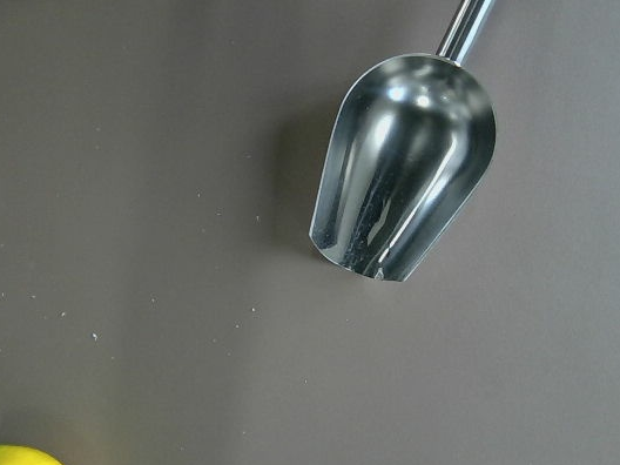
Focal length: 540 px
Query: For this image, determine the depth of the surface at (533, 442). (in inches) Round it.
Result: I'd estimate 15 in.
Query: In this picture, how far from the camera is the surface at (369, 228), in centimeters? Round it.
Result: Around 35 cm.
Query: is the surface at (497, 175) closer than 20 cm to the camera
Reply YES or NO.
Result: NO
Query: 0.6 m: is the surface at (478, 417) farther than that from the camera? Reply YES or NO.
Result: NO
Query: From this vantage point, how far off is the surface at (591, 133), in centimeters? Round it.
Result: I'd estimate 36 cm.
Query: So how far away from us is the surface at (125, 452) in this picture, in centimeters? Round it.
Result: Around 39 cm.
